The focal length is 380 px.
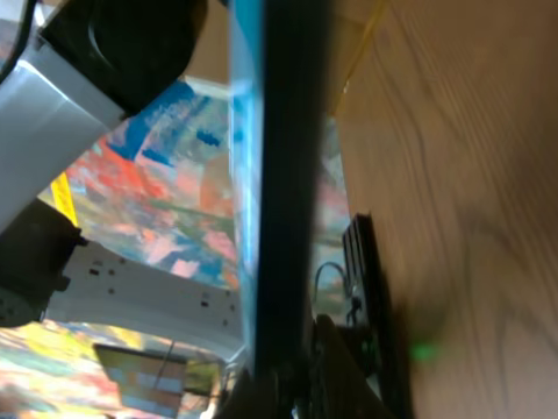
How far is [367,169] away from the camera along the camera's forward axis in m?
0.608

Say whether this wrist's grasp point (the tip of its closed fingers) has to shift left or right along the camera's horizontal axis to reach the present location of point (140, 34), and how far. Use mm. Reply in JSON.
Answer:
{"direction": "left", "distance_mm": 65}

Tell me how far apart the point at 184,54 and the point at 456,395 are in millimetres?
342

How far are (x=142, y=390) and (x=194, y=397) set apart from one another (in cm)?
31.9

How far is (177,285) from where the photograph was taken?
0.368m

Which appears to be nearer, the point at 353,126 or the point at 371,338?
the point at 371,338

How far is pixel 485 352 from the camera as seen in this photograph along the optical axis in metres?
0.302

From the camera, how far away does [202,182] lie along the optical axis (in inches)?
41.55

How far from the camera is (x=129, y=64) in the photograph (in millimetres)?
178

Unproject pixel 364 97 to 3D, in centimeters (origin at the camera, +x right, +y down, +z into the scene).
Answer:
(15.5, -20.3, 67.8)

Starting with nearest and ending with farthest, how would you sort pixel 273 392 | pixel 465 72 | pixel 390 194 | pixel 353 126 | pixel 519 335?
pixel 273 392, pixel 519 335, pixel 465 72, pixel 390 194, pixel 353 126

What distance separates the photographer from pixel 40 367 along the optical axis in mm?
2227

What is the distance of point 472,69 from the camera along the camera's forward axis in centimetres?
38.2

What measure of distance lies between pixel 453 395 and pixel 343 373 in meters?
0.326

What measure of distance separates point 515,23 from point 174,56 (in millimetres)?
318

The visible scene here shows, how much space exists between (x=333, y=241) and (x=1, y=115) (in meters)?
1.102

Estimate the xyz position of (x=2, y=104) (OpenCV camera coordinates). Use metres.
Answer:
(-0.142, -0.054, 0.194)

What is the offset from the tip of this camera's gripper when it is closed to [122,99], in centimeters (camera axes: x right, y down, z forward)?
(-8.2, -9.1, 9.9)

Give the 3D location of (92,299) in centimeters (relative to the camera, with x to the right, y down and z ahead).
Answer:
(-15.9, 7.7, 32.4)

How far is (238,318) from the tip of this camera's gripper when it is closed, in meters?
0.298

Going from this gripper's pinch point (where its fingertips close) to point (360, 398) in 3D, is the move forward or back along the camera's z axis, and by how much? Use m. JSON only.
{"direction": "back", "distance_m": 0.033}

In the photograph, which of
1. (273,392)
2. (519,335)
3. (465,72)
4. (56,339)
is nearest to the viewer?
(273,392)

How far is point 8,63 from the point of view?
0.610 feet

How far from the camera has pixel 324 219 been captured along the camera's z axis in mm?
1157

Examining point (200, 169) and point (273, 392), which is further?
point (200, 169)

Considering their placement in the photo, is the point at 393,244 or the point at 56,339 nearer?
the point at 393,244

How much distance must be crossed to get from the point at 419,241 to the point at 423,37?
27.9 centimetres
